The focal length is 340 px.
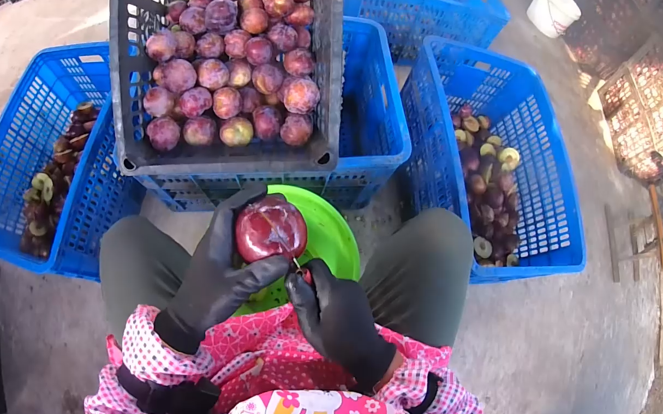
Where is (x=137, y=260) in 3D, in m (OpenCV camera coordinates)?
(-0.275, 0.070, 0.414)

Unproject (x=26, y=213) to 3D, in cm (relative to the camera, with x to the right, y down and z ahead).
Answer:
(-80.9, -1.9, 62.5)

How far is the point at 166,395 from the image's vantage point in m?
0.294

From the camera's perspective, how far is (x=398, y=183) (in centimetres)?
89.2

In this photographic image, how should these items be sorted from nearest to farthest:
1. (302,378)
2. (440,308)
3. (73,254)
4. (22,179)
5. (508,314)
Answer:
(302,378), (440,308), (73,254), (22,179), (508,314)

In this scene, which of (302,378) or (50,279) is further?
(50,279)

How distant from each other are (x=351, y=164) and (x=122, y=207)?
21.83 inches

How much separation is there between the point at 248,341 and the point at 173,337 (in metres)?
0.139

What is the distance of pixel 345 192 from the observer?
2.454 ft

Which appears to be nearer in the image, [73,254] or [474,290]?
[73,254]

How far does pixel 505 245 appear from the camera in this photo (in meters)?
0.812

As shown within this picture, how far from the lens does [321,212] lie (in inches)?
24.05

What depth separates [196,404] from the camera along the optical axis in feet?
0.985

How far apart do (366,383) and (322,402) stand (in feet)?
0.241

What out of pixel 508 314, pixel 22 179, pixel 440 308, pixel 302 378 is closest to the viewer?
pixel 302 378

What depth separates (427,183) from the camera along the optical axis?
73.4cm

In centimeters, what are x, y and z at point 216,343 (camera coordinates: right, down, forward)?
(-14.7, 17.7, 39.2)

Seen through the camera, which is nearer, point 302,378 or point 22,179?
point 302,378

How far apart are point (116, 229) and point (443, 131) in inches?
24.21

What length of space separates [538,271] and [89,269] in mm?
933

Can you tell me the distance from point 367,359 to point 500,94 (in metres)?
0.875

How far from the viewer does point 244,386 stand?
34.8 centimetres

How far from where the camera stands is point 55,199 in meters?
0.661
